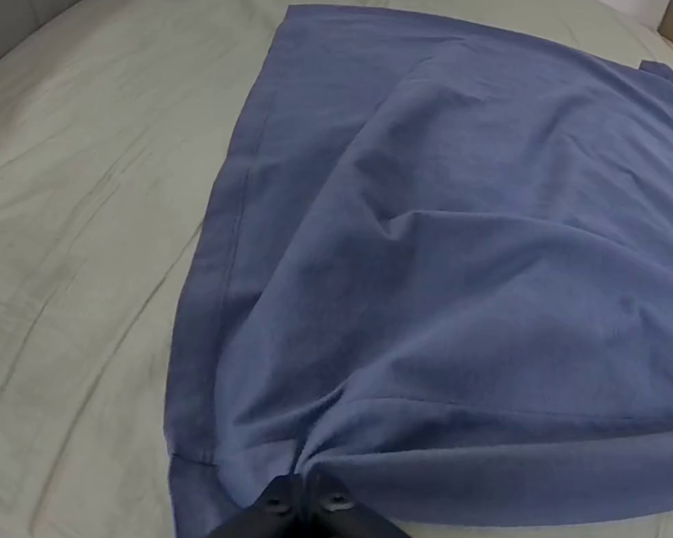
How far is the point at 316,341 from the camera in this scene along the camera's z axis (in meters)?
0.152

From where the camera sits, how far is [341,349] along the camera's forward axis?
15.4 cm

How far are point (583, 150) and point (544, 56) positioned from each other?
0.614ft

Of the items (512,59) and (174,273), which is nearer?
(174,273)

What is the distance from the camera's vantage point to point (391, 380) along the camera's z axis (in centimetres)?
14.3

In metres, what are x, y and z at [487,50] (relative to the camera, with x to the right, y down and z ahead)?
(0.159, -0.230, 0.350)

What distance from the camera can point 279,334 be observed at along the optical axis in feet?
0.494

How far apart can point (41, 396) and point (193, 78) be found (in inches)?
10.27

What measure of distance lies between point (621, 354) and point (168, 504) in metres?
0.219

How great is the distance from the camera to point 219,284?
16.7 cm

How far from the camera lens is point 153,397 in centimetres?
13.5

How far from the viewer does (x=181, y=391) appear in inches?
5.42

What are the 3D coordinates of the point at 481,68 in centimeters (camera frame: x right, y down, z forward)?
(13.5, -18.8, 31.9)

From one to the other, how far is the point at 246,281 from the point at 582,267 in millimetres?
175

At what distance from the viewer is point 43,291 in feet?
0.528

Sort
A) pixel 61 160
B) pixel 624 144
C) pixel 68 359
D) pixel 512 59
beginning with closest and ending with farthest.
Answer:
pixel 68 359
pixel 61 160
pixel 624 144
pixel 512 59

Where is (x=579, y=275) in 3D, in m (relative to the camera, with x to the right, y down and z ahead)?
(0.131, 0.000, 0.184)

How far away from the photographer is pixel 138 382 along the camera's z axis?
13.8 centimetres

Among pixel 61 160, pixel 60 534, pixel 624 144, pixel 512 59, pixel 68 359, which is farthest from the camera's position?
pixel 512 59

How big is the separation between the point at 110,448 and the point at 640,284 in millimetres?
279

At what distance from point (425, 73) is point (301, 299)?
0.793 feet

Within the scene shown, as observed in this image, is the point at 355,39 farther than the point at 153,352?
Yes

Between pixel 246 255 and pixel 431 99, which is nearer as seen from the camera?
pixel 246 255
